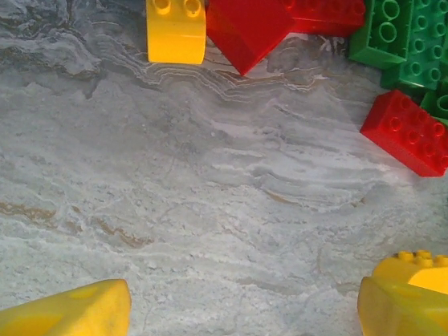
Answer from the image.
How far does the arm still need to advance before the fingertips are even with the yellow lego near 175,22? Ignoring sideways offset, the yellow lego near 175,22 is ahead of the fingertips along the tool axis by 12.0 centimetres.
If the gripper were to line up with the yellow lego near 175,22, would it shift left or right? The lateral correction needed for the yellow lego near 175,22 is to the left.
